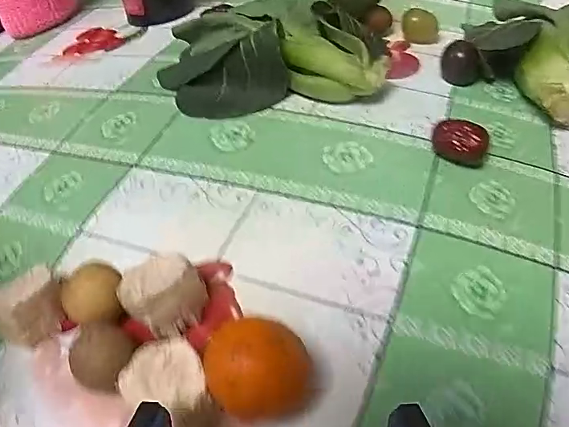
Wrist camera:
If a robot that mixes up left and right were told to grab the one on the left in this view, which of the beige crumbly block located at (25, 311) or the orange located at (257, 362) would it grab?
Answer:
The orange
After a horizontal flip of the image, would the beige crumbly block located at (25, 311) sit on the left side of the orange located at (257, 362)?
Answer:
No
